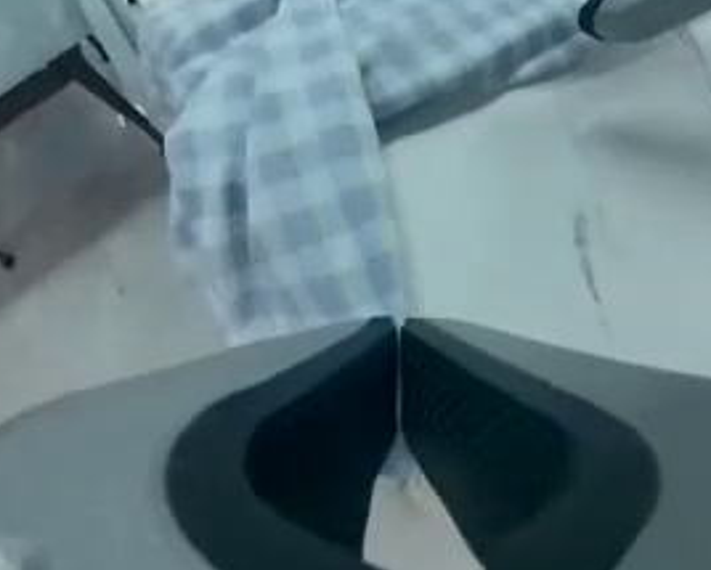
[request] Quick one: depth of the spot at pixel (115, 173)?
[reply] 101.0 centimeters, roughly.
[request] Quick one: depth of the spot at pixel (107, 27)?
[reply] 57.1 centimeters, roughly.
[request] Quick one: depth of the spot at pixel (224, 165)?
[reply] 14.1 centimeters, roughly.
[request] Quick one: depth of the spot at pixel (603, 353)?
[reply] 12.0 centimeters, roughly.
[request] Quick one: depth of the spot at pixel (492, 128)?
[reply] 14.5 centimeters, roughly.
[request] Quick one: depth of the spot at pixel (38, 277)?
[reply] 93.4 centimeters, roughly.
[request] The spot at pixel (115, 173) and the spot at pixel (603, 353): distance?
[reply] I get 119.7 centimeters.
